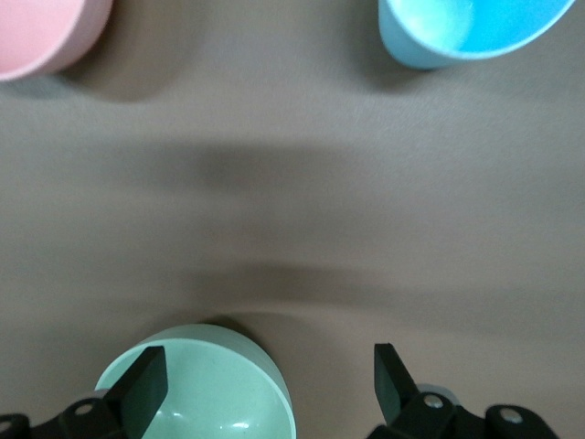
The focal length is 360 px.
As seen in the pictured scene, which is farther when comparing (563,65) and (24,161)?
(24,161)

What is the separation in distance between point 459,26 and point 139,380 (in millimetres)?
236

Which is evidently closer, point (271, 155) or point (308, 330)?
point (271, 155)

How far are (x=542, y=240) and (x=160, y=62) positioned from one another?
10.75 inches

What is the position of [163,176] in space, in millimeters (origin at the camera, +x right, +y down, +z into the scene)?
(-91, -30, 244)

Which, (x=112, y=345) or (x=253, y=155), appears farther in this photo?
(x=112, y=345)

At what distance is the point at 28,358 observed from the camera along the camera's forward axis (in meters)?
0.292

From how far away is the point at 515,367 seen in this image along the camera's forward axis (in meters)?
0.251

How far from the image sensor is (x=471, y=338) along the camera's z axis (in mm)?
249

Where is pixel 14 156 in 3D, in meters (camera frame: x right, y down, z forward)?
(-0.201, -0.046, 0.251)

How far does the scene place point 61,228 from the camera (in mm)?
261

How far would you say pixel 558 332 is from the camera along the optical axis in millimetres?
242

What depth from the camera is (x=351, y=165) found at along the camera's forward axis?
22.9 cm

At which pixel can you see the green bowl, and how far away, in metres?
[207,389], 0.273 metres

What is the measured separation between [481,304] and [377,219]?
3.69 inches

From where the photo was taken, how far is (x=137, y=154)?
241mm

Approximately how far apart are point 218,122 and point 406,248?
15.0cm

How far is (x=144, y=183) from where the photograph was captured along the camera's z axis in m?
0.246
